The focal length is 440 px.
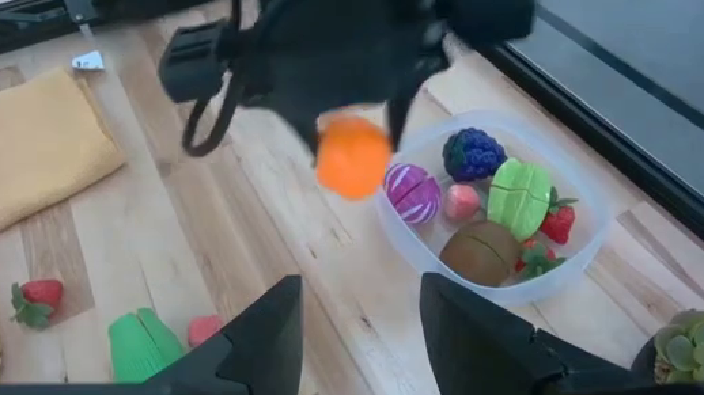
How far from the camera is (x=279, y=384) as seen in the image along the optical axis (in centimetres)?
7.3

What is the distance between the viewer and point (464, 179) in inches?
16.24

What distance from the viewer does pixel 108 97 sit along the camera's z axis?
1.628ft

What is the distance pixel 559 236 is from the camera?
0.388m

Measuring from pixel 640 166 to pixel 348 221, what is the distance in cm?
28.5

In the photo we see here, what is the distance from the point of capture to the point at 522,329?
75 millimetres

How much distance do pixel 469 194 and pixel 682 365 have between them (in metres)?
0.185

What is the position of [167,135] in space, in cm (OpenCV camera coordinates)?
(-19.8, -6.7, 46.3)

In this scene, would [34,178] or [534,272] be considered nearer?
[534,272]

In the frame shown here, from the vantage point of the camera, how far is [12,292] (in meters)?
0.322

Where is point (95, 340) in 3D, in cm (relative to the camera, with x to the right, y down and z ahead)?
(-20.3, 11.3, 33.1)

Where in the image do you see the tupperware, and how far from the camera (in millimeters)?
(503, 205), 371 millimeters

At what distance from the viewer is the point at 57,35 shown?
55.8 centimetres

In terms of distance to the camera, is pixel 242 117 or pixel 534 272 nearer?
pixel 534 272

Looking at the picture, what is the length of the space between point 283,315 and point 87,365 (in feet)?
1.067

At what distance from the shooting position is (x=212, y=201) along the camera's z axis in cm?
41.5

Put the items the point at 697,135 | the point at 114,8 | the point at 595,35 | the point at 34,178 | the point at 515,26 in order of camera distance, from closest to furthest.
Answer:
the point at 515,26 < the point at 34,178 < the point at 114,8 < the point at 697,135 < the point at 595,35

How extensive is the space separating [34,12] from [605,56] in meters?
2.103
